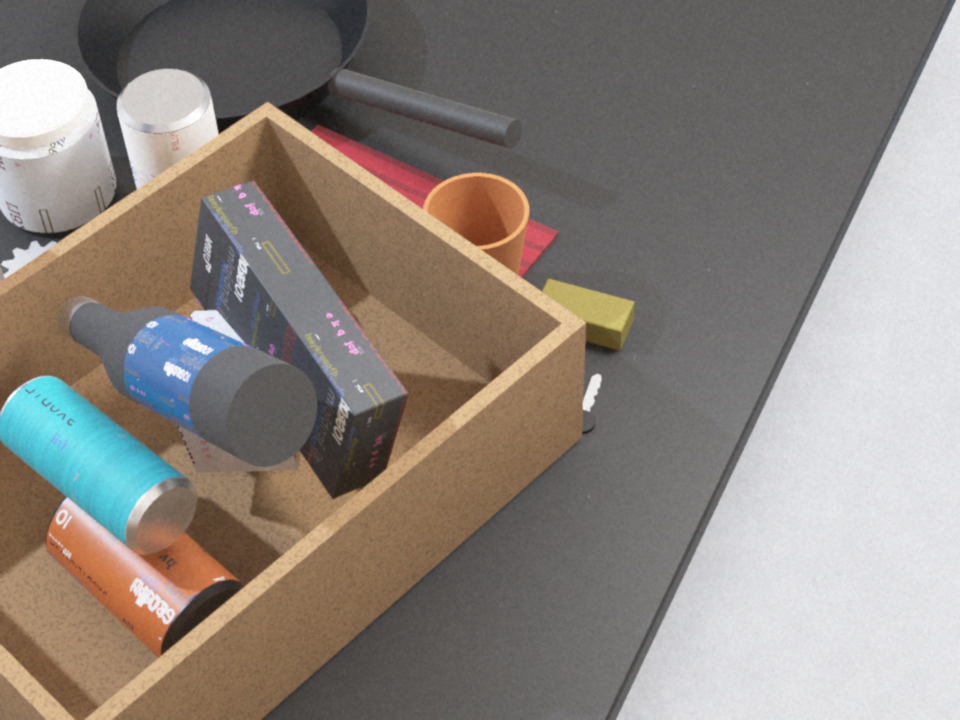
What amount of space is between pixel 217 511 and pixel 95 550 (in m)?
0.108

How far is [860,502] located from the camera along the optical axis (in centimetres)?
188.7

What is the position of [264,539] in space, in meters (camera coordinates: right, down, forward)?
(-0.140, 0.117, 1.127)

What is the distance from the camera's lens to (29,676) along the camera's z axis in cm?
93.5

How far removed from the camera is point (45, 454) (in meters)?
1.041

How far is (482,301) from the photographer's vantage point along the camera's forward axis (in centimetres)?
114.2

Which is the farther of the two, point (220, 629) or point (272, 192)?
point (272, 192)

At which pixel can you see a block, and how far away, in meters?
(596, 311), 1.222 meters

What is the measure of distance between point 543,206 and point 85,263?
35.6cm

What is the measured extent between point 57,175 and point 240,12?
0.278 meters

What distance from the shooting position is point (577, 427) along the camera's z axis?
1.162m

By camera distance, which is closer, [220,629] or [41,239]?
[220,629]

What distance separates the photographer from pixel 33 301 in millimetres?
1136

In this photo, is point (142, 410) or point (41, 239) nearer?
point (142, 410)

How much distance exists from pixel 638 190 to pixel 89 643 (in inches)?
21.11

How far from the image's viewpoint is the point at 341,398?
3.302 ft

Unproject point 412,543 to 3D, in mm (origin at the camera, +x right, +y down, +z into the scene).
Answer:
(-42, 113, 1072)

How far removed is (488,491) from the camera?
1.113m

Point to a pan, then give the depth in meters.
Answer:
[261,58], 1.428 meters
